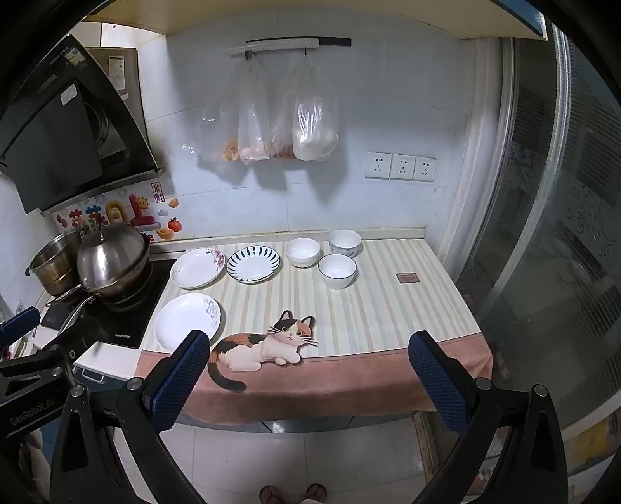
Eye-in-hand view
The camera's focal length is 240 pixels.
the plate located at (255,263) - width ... 17.6 cm
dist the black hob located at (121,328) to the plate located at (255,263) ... 50.6 cm
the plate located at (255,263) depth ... 78.8 cm
